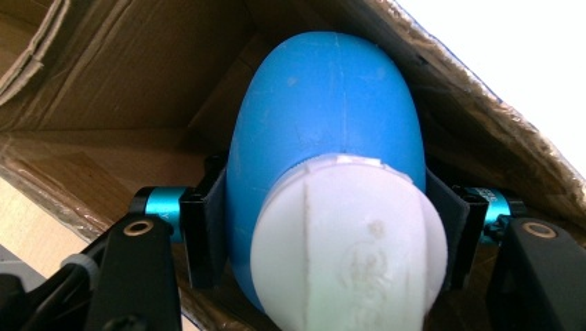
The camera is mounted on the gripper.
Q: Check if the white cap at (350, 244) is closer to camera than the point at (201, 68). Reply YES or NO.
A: YES.
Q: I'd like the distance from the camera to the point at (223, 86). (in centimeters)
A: 23.8 cm.
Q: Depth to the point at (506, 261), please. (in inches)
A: 2.7 in.
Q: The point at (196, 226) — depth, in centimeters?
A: 8.1 cm.
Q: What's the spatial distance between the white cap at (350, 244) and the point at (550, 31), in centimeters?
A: 26.5 cm.
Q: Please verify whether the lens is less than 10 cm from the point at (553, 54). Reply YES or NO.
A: NO.
